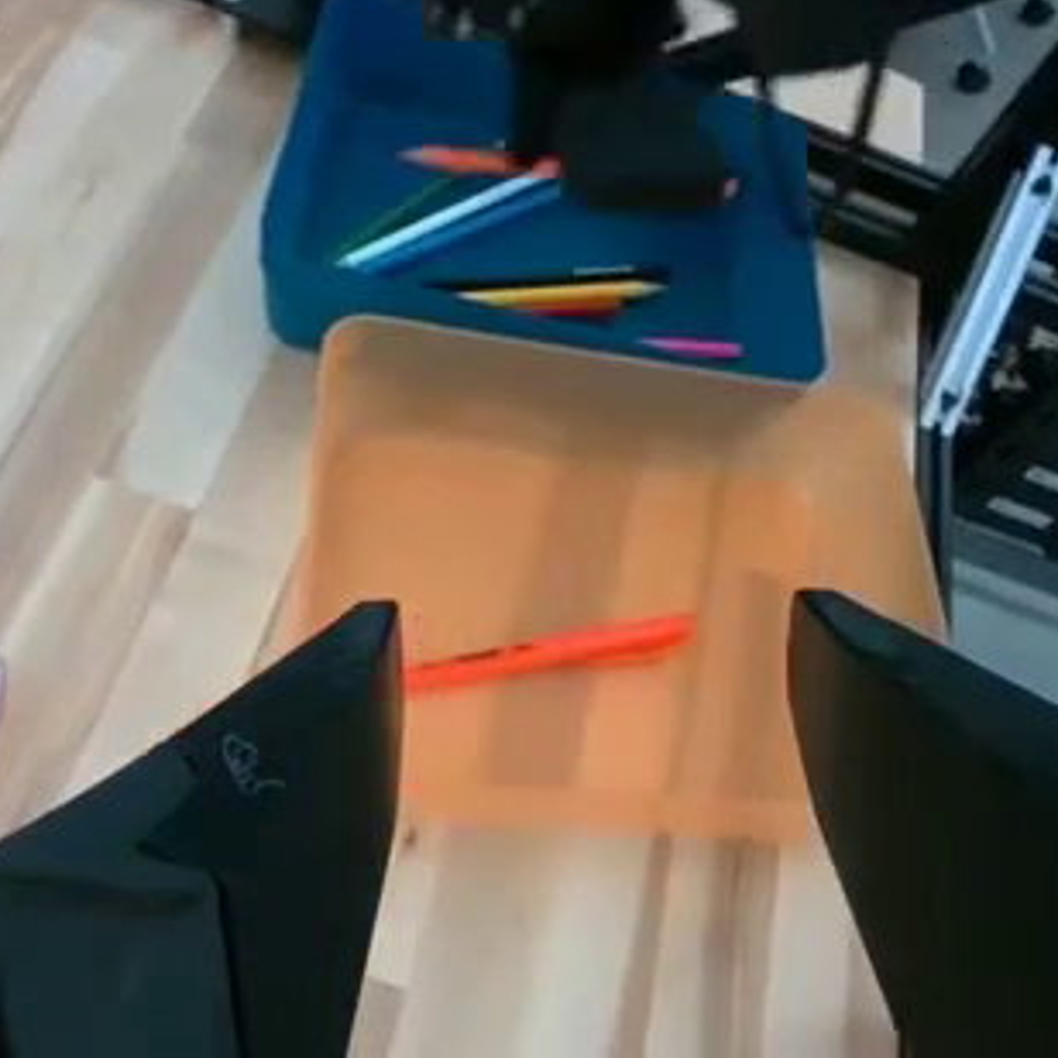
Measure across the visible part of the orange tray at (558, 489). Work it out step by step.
Physical size: about 19.2 cm
Edge pixels: (582, 821), (650, 366)
Size in pixels = sqrt((650 - 582)^2 + (821 - 366)^2) = 460 px
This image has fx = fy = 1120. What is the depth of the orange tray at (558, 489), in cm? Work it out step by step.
Distance = focal length * physical size / size in pixels = 1120 * 19.2 / 460 = 46.7 cm
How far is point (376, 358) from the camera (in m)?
0.468
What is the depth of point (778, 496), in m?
0.535
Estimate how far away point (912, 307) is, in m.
0.635
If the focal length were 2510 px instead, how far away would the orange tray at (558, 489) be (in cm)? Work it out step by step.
Distance = focal length * physical size / size in pixels = 2510 * 19.2 / 460 = 104.8 cm
